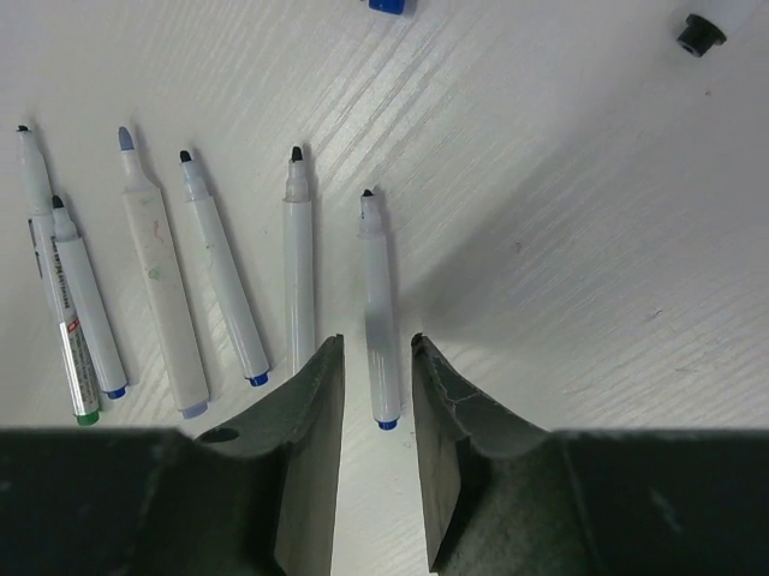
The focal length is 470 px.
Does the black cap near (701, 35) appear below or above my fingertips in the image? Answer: above
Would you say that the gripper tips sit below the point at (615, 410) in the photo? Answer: no
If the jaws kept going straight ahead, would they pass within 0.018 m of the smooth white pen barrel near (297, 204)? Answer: no
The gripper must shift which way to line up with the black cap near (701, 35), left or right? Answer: right
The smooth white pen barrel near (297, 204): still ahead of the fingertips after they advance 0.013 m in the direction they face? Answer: yes
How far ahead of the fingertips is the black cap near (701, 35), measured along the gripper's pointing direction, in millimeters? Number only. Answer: 27
